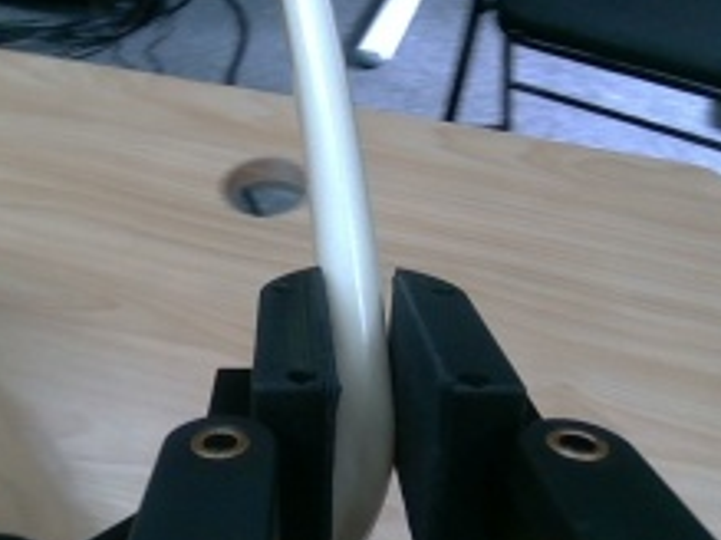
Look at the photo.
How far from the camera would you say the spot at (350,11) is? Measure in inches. Depth: 67.6 in.
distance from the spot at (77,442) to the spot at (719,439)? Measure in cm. The distance is about 26.4 cm.
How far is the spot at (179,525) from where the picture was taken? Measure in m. It's about 0.058 m away.
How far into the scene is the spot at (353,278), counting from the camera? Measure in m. 0.101 m, roughly.
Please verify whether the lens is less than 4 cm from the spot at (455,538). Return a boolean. false
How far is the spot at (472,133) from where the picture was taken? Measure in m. I'd estimate 0.435 m.
